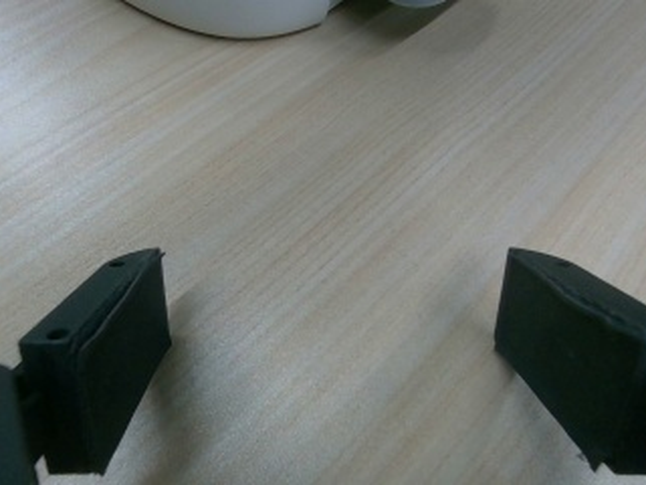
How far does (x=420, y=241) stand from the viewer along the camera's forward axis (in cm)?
12.2

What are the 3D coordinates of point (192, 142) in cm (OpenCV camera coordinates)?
(-4.0, -3.1, 13.3)

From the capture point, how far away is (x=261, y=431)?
9.6 cm

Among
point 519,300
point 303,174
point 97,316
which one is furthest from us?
point 303,174

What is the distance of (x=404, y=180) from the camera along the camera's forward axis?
13.2cm

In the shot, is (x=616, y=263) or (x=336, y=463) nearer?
(x=336, y=463)

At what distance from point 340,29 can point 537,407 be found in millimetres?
139

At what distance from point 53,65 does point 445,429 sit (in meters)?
0.165

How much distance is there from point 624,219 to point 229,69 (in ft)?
0.433

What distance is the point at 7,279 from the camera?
0.353 feet

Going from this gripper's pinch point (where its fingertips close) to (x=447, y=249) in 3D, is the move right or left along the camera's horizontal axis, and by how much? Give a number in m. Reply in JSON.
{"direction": "right", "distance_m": 0.031}

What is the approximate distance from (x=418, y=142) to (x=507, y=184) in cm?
2.9

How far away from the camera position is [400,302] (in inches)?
4.46

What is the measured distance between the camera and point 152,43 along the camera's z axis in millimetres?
154

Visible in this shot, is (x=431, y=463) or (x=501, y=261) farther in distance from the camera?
(x=501, y=261)

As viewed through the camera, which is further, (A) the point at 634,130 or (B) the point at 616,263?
(A) the point at 634,130

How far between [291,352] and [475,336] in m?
0.045

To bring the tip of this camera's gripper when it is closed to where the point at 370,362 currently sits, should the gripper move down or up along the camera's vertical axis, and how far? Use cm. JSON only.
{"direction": "down", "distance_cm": 2.1}

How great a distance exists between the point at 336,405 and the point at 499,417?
0.037 metres

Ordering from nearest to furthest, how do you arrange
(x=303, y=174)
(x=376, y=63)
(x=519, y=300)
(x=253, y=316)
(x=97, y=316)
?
(x=97, y=316) < (x=519, y=300) < (x=253, y=316) < (x=303, y=174) < (x=376, y=63)

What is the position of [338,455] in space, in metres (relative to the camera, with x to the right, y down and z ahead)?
(0.003, 0.046, 0.095)

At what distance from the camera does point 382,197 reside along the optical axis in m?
0.128

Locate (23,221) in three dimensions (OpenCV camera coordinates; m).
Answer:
(-0.083, -0.006, 0.116)

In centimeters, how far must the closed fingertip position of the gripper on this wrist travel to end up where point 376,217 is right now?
2.2

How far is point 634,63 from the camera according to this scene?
0.539 feet

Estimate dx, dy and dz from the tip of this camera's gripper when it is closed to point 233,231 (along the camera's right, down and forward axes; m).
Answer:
(-0.027, -0.011, 0.006)

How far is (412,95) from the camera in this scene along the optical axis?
14.9cm
